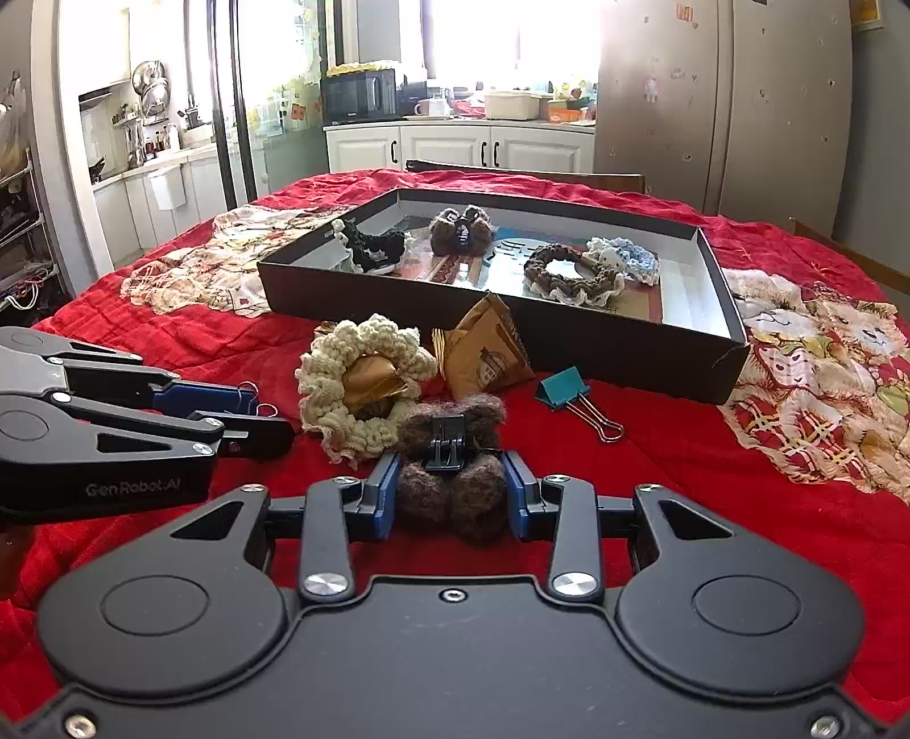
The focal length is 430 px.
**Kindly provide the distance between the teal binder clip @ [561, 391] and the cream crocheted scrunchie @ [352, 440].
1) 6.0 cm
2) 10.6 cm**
2) 10.6 cm

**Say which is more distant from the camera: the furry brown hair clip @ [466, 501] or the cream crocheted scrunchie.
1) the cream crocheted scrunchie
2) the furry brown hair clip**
1) the cream crocheted scrunchie

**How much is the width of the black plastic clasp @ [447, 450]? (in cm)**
1.3 cm

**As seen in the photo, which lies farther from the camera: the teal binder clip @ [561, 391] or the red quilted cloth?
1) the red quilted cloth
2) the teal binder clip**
2) the teal binder clip

